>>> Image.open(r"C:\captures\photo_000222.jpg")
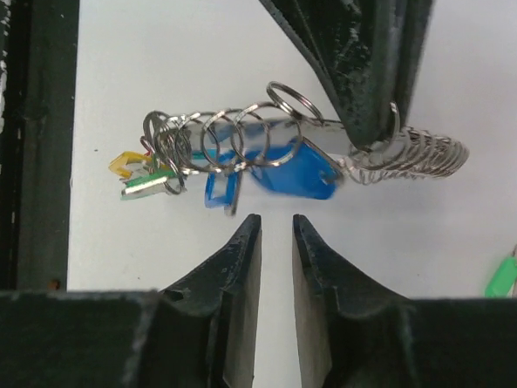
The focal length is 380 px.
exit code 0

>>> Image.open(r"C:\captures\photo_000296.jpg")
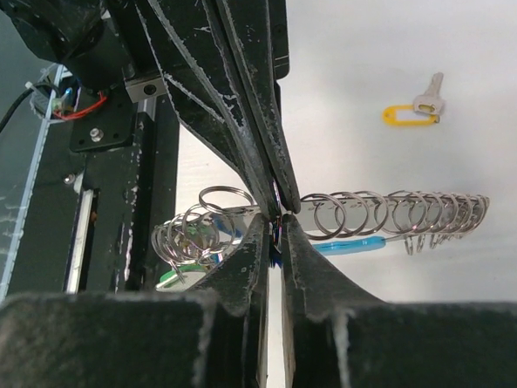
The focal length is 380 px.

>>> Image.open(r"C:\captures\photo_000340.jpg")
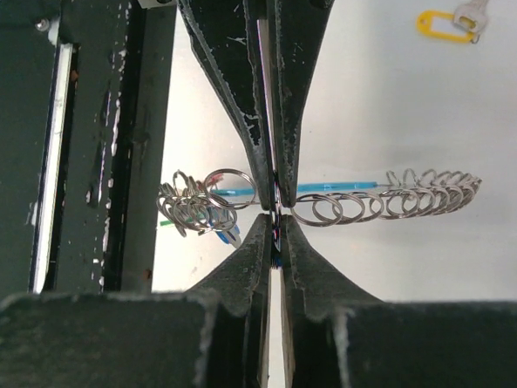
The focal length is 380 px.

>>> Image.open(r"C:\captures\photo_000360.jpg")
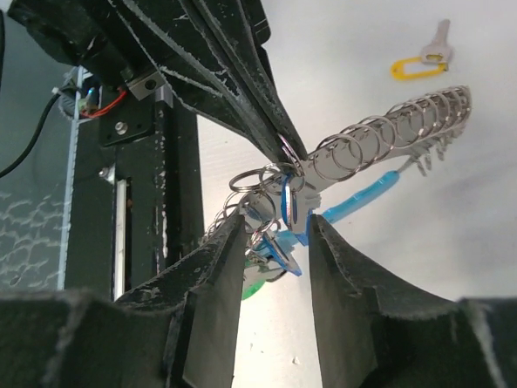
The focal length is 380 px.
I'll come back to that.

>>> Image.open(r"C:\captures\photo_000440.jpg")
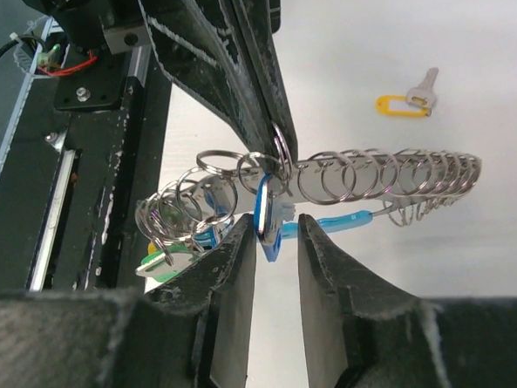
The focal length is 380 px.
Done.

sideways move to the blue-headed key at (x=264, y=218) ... left 4 mm
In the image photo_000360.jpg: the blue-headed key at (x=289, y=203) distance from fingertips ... 10 mm
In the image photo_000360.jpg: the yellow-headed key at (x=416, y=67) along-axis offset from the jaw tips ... 219 mm
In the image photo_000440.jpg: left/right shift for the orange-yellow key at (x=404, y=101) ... right 121 mm
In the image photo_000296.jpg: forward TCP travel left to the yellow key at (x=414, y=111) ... 189 mm
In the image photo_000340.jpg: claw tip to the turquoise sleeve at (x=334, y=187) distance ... 161 mm
